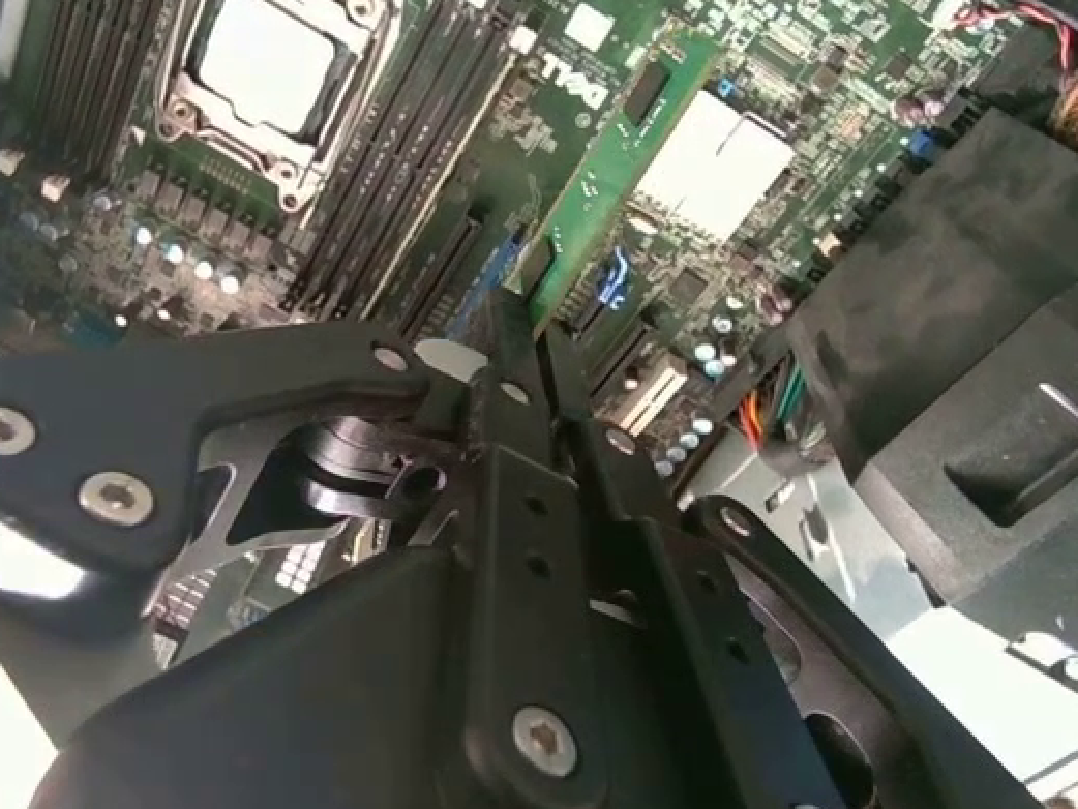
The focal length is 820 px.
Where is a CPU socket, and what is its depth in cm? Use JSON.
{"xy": [280, 46], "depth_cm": 29.6}
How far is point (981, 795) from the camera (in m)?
0.087
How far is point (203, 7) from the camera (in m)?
0.295
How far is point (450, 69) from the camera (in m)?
0.296
